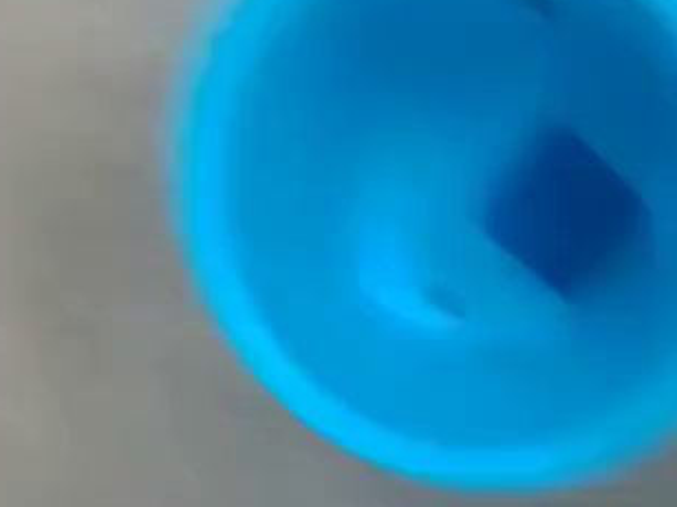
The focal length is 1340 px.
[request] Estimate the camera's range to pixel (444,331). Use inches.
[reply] around 11.6 inches
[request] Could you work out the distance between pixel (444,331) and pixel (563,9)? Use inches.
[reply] around 3.0 inches
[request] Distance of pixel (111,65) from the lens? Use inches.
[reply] around 12.1 inches
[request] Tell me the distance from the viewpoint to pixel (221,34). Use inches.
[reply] around 8.8 inches
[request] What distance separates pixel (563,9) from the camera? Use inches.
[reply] around 10.1 inches
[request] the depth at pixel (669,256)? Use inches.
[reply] around 10.0 inches
